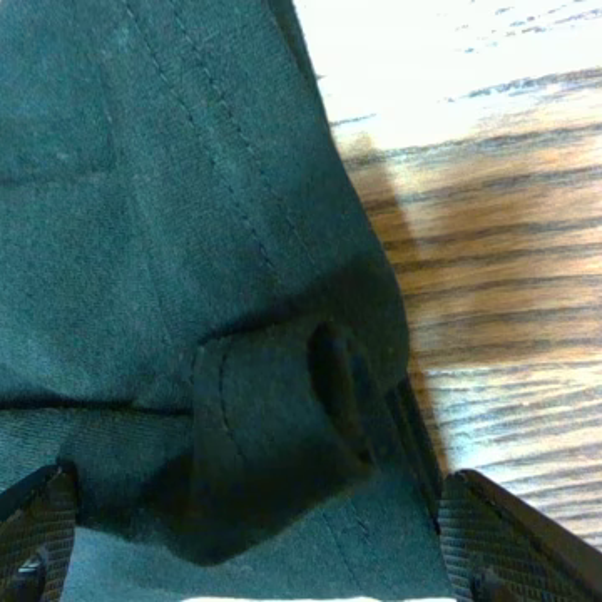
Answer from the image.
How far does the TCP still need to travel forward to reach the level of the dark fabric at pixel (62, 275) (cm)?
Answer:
4.1 cm
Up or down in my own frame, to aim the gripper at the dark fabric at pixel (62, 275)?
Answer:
up
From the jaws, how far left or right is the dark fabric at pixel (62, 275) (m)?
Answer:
0.044 m left
